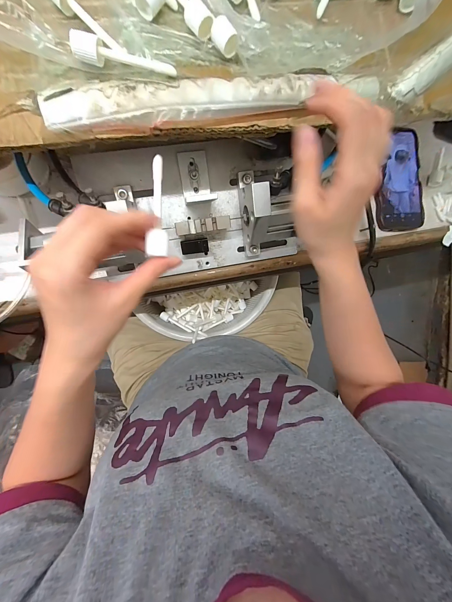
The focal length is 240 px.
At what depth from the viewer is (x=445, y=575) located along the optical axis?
0.420ft

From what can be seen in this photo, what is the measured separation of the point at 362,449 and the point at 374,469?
0.013m

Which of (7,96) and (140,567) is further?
(7,96)

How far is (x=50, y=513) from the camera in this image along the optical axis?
0.676ft

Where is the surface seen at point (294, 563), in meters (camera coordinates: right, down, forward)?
(0.040, 0.155, 0.141)

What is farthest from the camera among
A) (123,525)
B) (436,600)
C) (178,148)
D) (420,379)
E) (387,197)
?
(420,379)

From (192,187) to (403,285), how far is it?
1.346m

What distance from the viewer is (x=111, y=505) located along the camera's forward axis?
17.6 centimetres

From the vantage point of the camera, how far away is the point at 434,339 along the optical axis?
48.94 inches

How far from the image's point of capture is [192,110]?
0.668 feet

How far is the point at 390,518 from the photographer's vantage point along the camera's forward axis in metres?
0.152

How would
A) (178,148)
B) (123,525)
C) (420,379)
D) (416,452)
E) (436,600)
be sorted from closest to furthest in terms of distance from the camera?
(436,600)
(123,525)
(416,452)
(178,148)
(420,379)

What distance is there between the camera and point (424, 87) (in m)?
0.237

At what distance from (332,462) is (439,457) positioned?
9.0 cm

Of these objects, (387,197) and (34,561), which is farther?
(387,197)

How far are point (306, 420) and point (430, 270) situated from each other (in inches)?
61.50

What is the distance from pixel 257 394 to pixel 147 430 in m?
0.111

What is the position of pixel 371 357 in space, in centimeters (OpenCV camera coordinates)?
(17.5, 6.8, 28.8)

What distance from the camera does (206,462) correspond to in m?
0.199

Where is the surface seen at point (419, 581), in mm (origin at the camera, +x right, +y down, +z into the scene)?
(105, 152, 129)

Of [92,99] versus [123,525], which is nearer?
[123,525]

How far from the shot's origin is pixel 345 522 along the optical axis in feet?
0.492

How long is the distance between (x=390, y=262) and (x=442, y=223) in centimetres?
94.7
